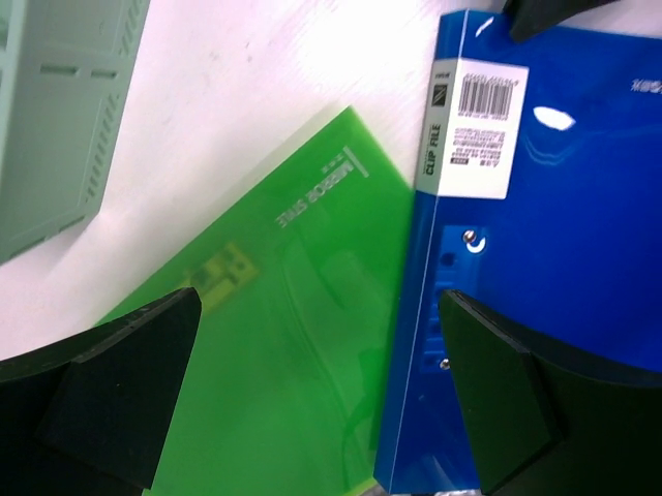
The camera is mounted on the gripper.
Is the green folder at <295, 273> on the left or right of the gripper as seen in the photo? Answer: Left
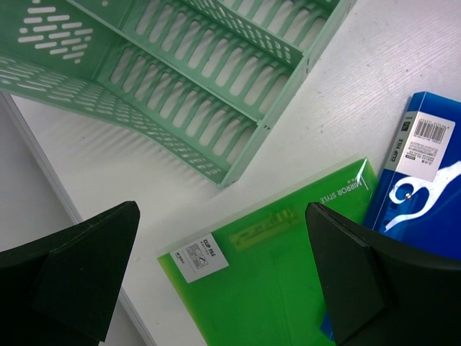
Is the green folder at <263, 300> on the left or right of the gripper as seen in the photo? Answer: Right
